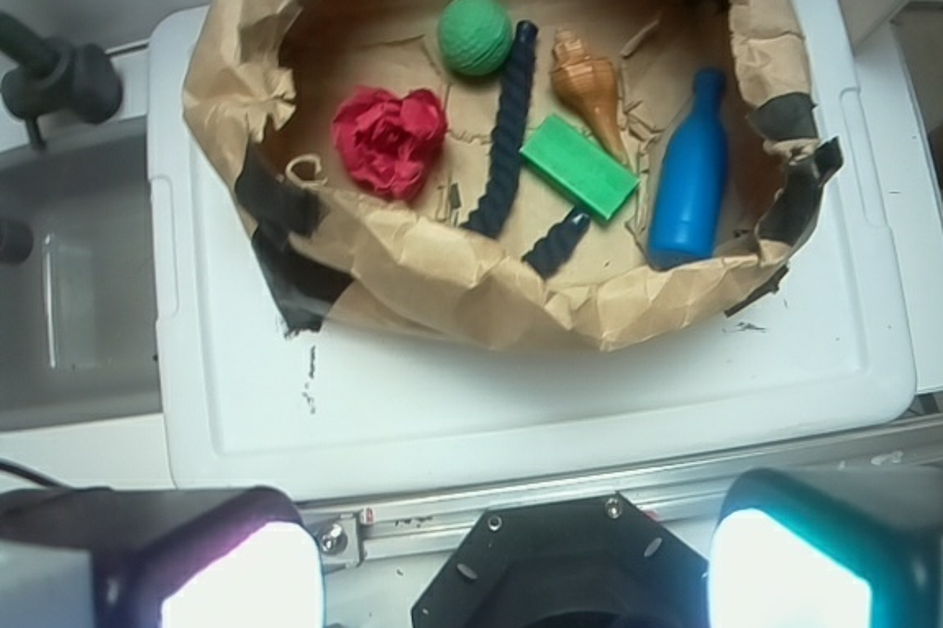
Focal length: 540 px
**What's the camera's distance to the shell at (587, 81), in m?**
0.283 meters

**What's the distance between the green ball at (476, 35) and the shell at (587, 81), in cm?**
6.3 centimeters

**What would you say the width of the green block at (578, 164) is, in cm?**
3.2 centimeters

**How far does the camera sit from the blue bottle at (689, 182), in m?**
0.275 meters

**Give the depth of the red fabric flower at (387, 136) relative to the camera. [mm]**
270 millimeters

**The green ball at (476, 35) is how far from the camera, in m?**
0.277 meters

